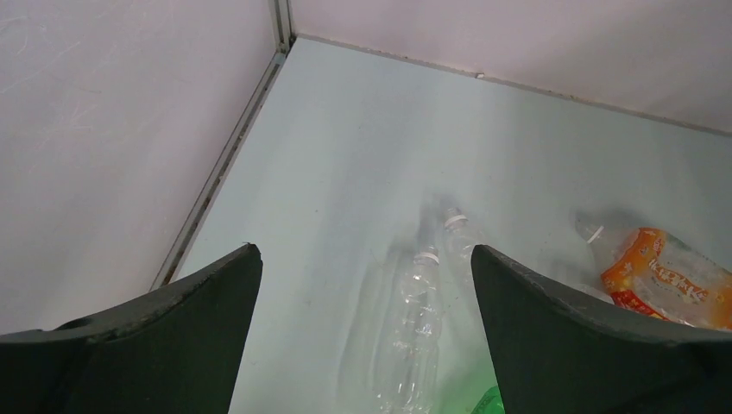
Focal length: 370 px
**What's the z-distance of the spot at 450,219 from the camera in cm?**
Estimated at 49.8 centimetres.

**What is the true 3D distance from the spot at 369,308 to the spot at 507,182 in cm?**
About 29.1 centimetres.

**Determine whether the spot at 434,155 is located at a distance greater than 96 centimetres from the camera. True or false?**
false

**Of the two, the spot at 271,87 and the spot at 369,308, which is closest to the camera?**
The spot at 369,308 is closest.

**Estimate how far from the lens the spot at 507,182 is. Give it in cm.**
Around 57.5 centimetres.

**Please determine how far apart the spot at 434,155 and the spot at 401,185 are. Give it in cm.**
Approximately 8.1 centimetres.

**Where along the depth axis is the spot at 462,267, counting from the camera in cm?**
Estimated at 49.4 centimetres.

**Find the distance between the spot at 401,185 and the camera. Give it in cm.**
I'd say 55.6 centimetres.

